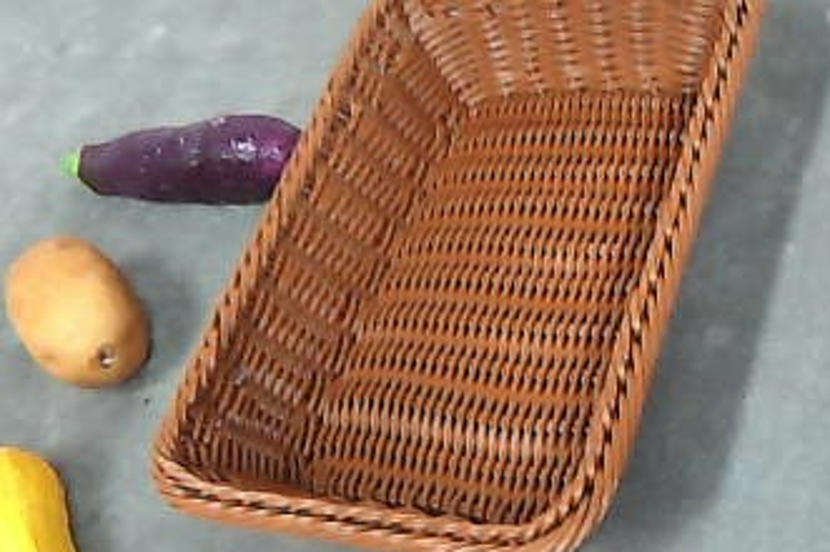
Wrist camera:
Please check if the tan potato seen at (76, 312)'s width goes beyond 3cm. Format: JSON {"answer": true}
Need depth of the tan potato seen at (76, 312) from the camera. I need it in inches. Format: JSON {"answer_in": 20.6}
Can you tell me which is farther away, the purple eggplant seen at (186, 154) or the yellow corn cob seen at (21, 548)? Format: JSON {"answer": "purple eggplant"}
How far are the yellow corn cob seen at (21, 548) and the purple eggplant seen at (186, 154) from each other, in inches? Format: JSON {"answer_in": 8.6}
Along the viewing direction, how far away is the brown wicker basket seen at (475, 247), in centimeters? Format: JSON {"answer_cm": 51.2}
